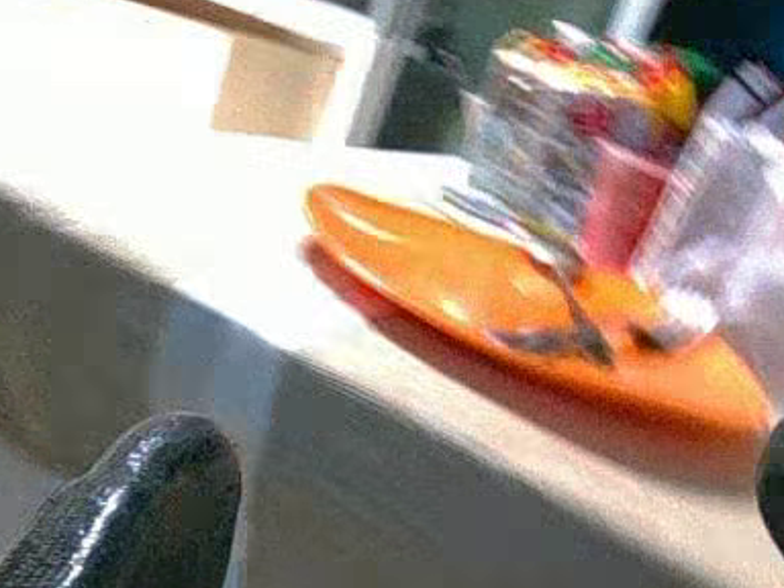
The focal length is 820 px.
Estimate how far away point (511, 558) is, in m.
0.255
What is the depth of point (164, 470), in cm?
8.1
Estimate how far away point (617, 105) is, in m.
0.631
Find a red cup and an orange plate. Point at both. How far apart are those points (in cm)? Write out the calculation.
Red cup: pixel (631, 178), depth ~ 55.7 cm
Orange plate: pixel (450, 286), depth ~ 39.1 cm
Difference in the image plane ~ 15.6 cm
Depth difference = 55.7 - 39.1 = 16.6 cm
Straight-line distance = sqrt(difference in the image plane**2 + depth difference**2) = sqrt(15.6**2 + 16.6**2) = 22.8 cm
